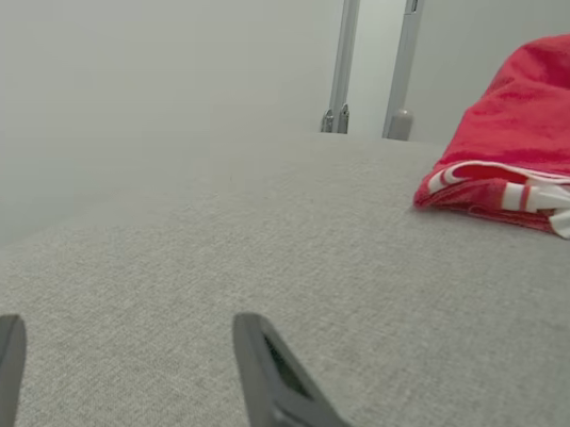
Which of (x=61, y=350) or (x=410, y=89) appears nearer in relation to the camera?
(x=61, y=350)

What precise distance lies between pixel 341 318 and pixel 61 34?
55.3 cm

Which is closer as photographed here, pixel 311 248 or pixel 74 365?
pixel 74 365

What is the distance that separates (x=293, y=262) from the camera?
1.130 ft

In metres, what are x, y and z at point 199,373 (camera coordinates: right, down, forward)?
(-0.035, 0.068, 0.217)

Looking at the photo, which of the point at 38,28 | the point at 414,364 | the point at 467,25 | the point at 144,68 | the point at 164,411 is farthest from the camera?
the point at 467,25

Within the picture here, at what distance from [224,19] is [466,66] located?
1.633ft

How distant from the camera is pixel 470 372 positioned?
0.837 feet

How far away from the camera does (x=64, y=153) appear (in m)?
0.68

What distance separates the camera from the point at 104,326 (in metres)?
0.24

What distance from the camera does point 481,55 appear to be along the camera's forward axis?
1.13 m

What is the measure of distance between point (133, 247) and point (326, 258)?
4.97 inches

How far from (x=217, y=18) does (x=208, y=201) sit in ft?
1.81

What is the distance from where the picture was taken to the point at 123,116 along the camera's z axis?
0.76 meters

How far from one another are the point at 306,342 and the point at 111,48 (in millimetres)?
601

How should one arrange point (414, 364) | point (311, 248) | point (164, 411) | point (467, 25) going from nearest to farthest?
point (164, 411)
point (414, 364)
point (311, 248)
point (467, 25)

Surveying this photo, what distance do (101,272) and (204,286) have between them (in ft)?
0.21

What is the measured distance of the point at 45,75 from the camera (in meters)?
0.63

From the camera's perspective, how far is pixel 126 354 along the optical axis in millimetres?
220

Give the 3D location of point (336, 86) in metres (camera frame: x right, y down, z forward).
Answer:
(0.105, -0.281, 1.298)

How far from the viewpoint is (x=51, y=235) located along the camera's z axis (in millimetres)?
348

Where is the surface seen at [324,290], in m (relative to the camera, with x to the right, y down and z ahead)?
(0.022, 0.044, 0.310)
